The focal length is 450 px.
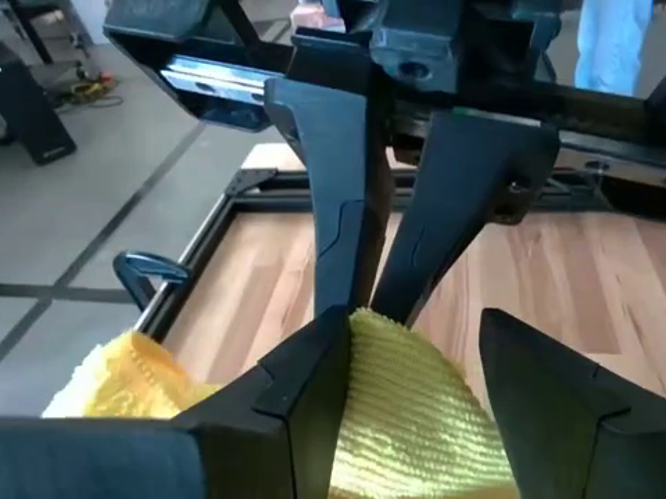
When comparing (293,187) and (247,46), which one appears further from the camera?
(293,187)

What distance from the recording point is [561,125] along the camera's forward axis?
0.358 ft

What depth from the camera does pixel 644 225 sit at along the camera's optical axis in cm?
47.4

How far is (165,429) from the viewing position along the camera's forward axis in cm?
3.7

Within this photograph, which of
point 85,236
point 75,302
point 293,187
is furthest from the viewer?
point 85,236

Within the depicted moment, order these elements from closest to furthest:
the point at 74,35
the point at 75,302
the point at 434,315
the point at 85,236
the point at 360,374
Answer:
the point at 360,374
the point at 434,315
the point at 75,302
the point at 85,236
the point at 74,35

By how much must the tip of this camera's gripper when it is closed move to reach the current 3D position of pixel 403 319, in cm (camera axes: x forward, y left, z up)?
(0.3, 0.4, 0.3)

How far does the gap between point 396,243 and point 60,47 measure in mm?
5280

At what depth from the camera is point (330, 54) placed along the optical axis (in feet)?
0.38

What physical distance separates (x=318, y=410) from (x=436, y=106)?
8.6 cm

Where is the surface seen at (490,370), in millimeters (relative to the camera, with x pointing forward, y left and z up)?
(93, -34, -26)

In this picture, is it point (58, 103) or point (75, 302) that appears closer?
point (75, 302)

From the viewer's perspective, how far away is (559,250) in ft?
1.55

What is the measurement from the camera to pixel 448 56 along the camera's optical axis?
104mm

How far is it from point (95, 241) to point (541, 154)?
7.883 ft

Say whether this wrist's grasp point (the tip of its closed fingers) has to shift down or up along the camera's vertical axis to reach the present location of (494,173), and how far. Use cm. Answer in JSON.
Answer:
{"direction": "up", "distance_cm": 3.8}

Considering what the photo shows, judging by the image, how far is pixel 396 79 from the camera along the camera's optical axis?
0.387 feet

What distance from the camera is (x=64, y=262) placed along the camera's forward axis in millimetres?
2125

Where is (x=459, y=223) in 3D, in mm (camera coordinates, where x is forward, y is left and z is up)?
(106, -31, 6)

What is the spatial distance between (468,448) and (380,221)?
63 millimetres

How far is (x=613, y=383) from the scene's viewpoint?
0.210ft

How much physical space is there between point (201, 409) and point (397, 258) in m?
0.06

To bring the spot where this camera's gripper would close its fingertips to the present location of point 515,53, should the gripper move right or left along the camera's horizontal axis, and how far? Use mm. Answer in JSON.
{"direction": "right", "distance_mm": 25}

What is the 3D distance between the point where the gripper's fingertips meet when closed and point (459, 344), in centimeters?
32.2

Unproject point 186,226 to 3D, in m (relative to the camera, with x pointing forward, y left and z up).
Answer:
(2.161, 0.670, 0.106)

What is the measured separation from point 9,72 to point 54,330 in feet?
5.93

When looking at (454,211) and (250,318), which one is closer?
(454,211)
